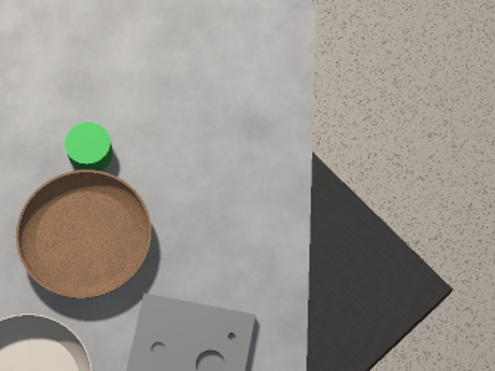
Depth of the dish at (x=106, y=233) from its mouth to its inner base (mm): 19 millimetres
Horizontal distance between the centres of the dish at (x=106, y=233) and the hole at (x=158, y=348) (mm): 142 millimetres
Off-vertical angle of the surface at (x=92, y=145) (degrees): 90 deg
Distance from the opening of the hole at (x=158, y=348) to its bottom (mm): 3 millimetres
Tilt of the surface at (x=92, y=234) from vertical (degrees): 90 deg
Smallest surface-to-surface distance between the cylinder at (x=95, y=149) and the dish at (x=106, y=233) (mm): 6 millimetres
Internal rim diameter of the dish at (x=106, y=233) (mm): 133 millimetres
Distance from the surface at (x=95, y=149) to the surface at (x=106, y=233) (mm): 89 millimetres
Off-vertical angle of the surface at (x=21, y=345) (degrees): 89 deg
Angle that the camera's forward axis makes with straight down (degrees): 21 deg
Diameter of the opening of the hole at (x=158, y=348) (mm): 14 millimetres
